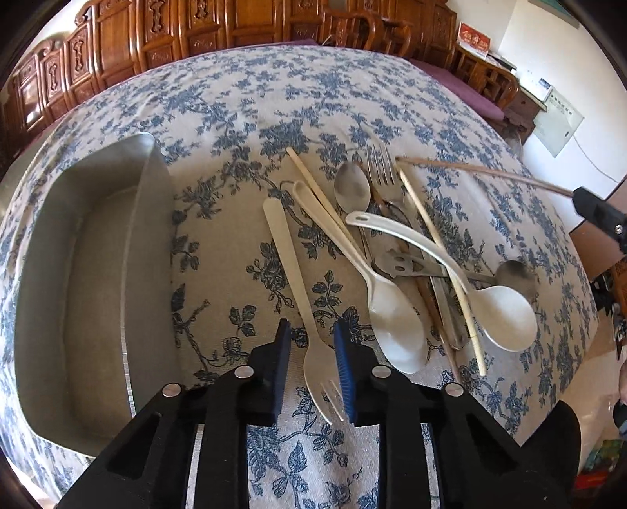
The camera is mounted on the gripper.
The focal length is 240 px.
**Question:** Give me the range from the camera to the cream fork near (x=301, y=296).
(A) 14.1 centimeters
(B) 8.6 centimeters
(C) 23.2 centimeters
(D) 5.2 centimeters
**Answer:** (A) 14.1 centimeters

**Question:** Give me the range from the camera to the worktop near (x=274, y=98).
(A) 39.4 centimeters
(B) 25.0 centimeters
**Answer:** (B) 25.0 centimeters

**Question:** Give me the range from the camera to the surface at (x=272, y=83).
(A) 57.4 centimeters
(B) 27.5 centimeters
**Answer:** (B) 27.5 centimeters

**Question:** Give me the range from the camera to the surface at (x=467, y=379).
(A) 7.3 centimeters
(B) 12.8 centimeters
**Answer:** (B) 12.8 centimeters

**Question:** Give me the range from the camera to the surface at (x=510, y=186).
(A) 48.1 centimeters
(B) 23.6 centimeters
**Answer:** (B) 23.6 centimeters

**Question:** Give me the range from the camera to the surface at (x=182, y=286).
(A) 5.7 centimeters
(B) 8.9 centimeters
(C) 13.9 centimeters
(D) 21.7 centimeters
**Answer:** (C) 13.9 centimeters

